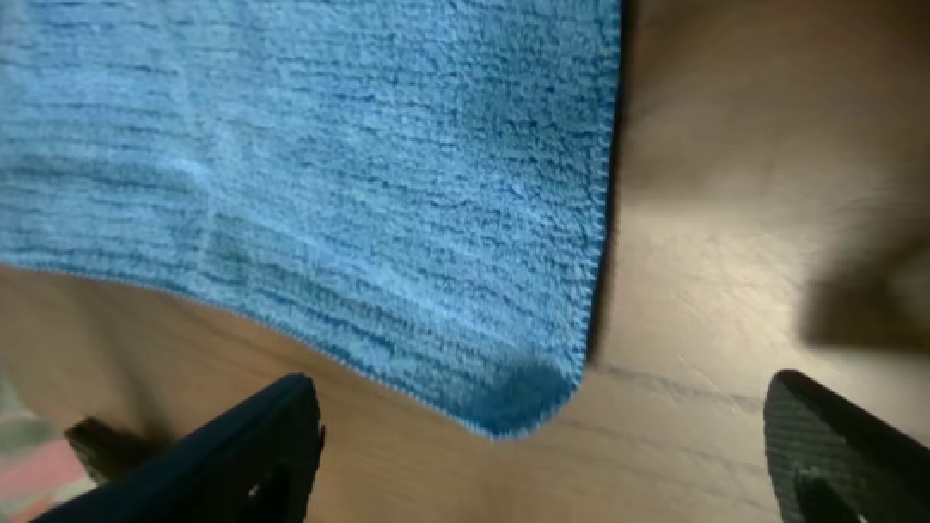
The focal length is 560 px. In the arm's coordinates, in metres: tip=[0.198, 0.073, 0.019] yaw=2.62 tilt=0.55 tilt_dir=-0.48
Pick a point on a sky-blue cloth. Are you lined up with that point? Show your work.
Sky-blue cloth: at (305, 78)
Where the gripper would land: (621, 308)
Gap right in the picture ≈ -0.093 m
Gap up in the picture ≈ 0.040 m
Picture right, in the arm's axes = (cos(yaw), sin(yaw)) = (cos(2.62), sin(2.62)) = (-0.867, 0.498)
Picture up, in the arm's axes = (-sin(yaw), cos(yaw)) = (-0.498, -0.867)
Move = gap right · picture right + gap up · picture up = -0.093 · (-0.867, 0.498) + 0.040 · (-0.498, -0.867) = (0.061, -0.081) m
Target = tip + move = (0.198, 0.073) + (0.061, -0.081) = (0.259, -0.008) m
Distance to move = √(0.061² + (-0.081)²) = 0.101 m
Lined up (within 0.02 m)? 0.101 ≥ 0.02, so no
